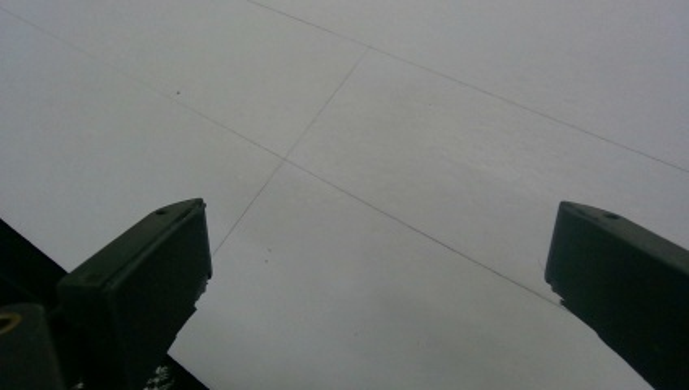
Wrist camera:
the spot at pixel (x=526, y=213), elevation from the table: 0 inches
